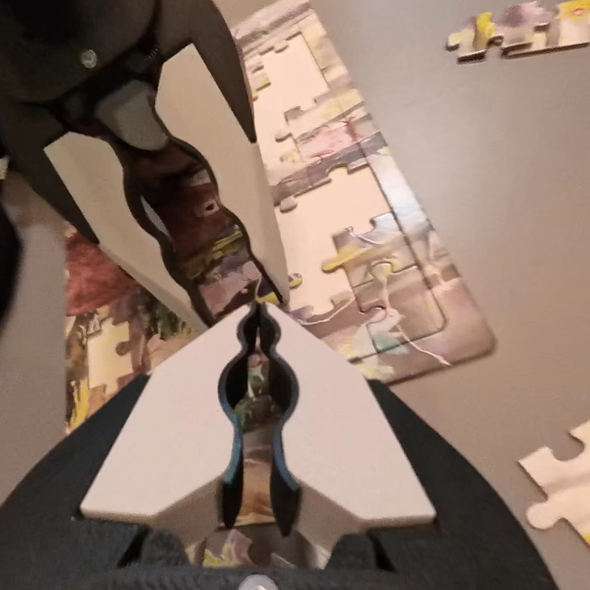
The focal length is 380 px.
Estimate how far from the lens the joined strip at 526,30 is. ~22.6 cm
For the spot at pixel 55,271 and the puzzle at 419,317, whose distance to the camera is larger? the spot at pixel 55,271
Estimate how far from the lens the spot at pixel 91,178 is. ~15.1 cm
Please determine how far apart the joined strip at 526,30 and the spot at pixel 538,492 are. ~22.6 cm
